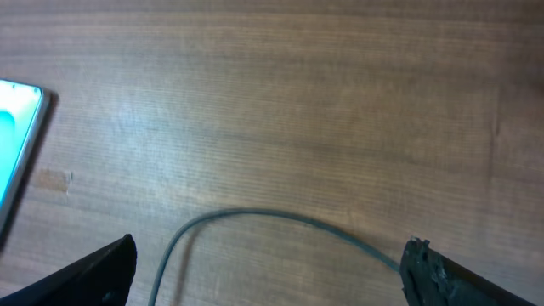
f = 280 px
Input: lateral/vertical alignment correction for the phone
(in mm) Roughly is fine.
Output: I'd say 204 mm to the left and 18 mm up.
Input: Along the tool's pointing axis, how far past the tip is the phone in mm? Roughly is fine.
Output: Roughly 150 mm ahead of the tips.
